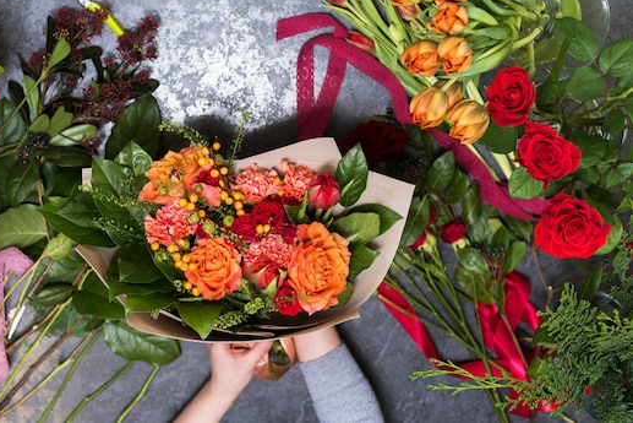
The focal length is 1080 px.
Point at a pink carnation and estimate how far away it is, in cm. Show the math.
Pixel: (168, 224)
Endpoints: (146, 232), (187, 218)
Size in the image = √((187 - 146)² + (232 - 218)²) = 43 px
Physical size ≈ 4.8 cm
Distance from the camera = focal length · physical size / size in the image = 1080 · 4.8 / 43 = 120.6 cm
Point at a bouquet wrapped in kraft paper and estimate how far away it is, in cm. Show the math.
Pixel: (244, 238)
Endpoints: (77, 248), (403, 228)
Size in the image = √((403 - 77)² + (248 - 228)²) = 327 px
Physical size ≈ 36.8 cm
Distance from the camera = focal length · physical size / size in the image = 1080 · 36.8 / 327 = 121.5 cm
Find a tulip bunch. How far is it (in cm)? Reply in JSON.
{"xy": [443, 23], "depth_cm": 126.9}
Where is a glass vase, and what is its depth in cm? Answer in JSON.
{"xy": [566, 3], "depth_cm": 142.1}
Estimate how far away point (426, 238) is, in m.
1.48
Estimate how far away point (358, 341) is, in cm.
155.2
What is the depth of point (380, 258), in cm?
129.6
